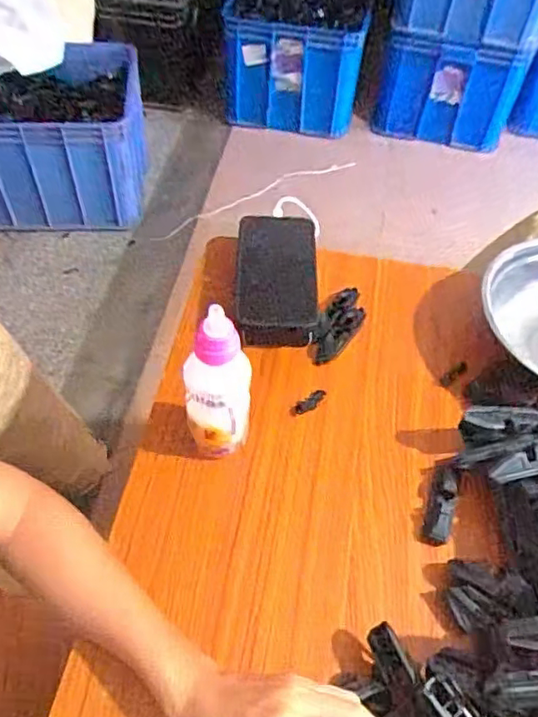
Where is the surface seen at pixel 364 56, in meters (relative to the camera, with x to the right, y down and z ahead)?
(0.317, -0.999, 2.097)

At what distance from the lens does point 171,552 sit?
46.0 cm

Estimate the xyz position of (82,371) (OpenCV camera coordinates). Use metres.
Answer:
(-0.447, 0.036, 1.411)

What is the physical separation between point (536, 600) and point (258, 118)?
2276mm

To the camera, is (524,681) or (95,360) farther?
(95,360)

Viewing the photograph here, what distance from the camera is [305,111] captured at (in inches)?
88.45

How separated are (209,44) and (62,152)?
2.808 ft

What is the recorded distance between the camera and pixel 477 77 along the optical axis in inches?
81.19

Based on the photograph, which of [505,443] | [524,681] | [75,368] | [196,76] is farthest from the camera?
[196,76]

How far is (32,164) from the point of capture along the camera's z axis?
1.623 meters

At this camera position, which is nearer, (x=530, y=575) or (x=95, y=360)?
(x=530, y=575)

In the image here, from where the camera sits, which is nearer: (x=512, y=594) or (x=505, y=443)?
(x=512, y=594)

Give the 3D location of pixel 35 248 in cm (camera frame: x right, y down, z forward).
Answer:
(-64.1, -29.5, 164.6)

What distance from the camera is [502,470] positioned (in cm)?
47.6

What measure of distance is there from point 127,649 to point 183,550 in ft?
0.320

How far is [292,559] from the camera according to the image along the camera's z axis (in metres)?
0.465

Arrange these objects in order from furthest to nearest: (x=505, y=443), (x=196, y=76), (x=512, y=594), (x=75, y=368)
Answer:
(x=196, y=76) → (x=75, y=368) → (x=505, y=443) → (x=512, y=594)

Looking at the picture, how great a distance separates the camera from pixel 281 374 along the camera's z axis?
1.872 ft

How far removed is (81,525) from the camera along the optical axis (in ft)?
1.403

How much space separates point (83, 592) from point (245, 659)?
4.95 inches

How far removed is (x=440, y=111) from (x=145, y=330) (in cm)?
138.7

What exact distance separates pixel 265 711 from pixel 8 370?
67.9cm

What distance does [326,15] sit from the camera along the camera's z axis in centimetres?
211.1
